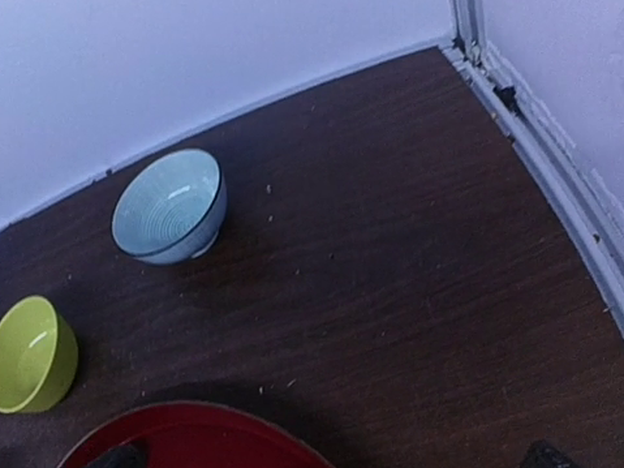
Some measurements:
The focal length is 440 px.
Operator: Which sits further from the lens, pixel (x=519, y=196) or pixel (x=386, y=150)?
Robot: pixel (x=386, y=150)
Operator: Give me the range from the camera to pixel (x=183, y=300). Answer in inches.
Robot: 14.6 inches
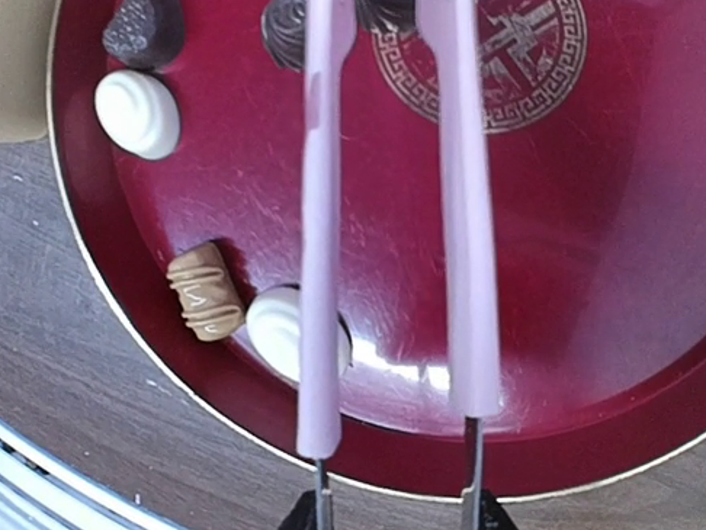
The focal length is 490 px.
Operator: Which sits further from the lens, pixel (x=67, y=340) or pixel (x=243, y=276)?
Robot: pixel (x=67, y=340)
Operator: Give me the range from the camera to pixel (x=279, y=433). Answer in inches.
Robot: 6.2 inches
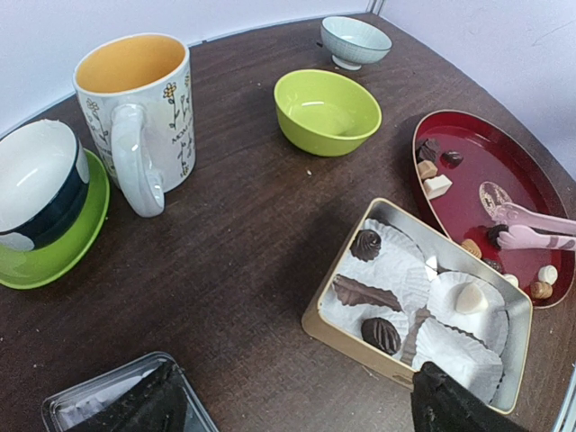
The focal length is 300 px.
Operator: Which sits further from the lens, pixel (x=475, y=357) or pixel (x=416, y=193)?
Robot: pixel (x=416, y=193)
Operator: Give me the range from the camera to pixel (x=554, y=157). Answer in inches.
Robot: 18.8 inches
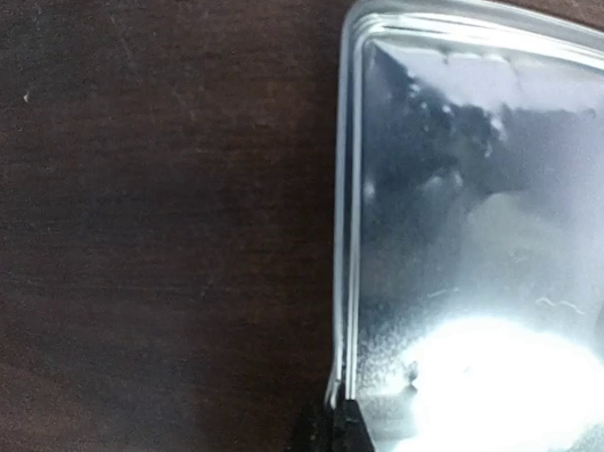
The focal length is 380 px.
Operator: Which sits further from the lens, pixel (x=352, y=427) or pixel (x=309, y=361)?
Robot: pixel (x=309, y=361)
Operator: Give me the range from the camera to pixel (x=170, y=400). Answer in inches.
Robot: 4.0 inches
